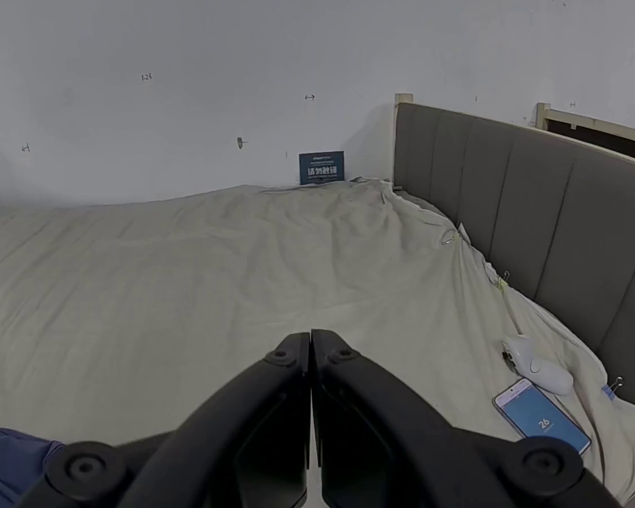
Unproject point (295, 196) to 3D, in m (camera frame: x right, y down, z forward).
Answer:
(-0.074, -0.194, 1.077)

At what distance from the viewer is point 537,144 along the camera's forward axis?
1.505 ft

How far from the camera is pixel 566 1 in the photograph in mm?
971

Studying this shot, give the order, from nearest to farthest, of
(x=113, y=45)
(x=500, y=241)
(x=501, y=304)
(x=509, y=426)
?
(x=509, y=426) → (x=501, y=304) → (x=500, y=241) → (x=113, y=45)

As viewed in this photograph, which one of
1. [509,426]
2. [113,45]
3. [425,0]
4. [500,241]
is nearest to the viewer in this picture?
[509,426]

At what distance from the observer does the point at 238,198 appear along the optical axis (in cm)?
108.0

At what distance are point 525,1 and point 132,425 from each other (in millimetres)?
1952

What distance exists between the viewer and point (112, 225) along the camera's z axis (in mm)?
896

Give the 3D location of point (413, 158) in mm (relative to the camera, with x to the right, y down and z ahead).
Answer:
(310, -300, 974)

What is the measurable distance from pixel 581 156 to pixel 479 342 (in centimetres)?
33.1

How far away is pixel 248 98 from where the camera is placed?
3.467 ft

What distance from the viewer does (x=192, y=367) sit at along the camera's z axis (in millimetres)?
463

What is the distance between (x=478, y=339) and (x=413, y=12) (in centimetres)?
118.5

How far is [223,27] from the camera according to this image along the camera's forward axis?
908 mm

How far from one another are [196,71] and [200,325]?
2.996ft

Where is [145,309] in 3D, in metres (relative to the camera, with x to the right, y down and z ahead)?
(-0.327, 0.118, 0.564)

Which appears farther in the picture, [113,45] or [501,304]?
[113,45]

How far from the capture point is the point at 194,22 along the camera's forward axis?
878 millimetres

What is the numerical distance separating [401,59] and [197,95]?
0.80m

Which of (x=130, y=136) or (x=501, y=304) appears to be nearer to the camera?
(x=501, y=304)

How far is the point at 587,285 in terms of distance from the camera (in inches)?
14.92

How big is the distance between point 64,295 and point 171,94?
0.80 metres

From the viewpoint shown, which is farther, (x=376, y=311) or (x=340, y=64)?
(x=340, y=64)
